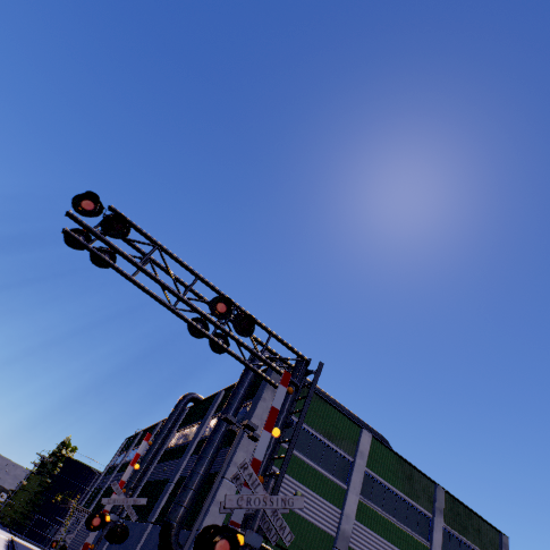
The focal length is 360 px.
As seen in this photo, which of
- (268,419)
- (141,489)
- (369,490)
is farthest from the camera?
(141,489)

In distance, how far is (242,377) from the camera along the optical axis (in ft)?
74.7

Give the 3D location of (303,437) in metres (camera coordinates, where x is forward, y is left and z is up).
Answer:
(22.15, -1.80, -10.47)

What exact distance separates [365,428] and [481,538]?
42.3 feet

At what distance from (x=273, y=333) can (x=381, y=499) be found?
19.5m

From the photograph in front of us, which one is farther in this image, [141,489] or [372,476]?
[141,489]

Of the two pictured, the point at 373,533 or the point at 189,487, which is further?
the point at 373,533

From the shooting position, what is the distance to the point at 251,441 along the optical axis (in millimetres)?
19881

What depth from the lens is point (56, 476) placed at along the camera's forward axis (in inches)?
2444

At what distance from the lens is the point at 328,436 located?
907 inches

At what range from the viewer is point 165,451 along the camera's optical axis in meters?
31.3

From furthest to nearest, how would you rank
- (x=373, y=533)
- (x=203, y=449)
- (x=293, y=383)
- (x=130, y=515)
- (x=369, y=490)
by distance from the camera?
1. (x=369, y=490)
2. (x=373, y=533)
3. (x=203, y=449)
4. (x=130, y=515)
5. (x=293, y=383)

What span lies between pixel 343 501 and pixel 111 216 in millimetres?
21410

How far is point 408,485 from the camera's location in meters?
24.7

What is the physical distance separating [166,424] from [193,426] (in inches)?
130

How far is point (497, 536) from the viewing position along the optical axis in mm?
27155

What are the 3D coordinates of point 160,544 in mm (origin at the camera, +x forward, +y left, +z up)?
(16435, 5381, -12880)

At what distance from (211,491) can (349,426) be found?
11.1 m

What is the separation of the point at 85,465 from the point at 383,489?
60424mm

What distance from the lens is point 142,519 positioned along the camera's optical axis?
24.3 m

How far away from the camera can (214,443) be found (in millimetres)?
19674

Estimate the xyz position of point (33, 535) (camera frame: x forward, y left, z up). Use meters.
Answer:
(55.72, 37.91, -41.61)

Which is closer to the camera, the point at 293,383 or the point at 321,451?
the point at 293,383
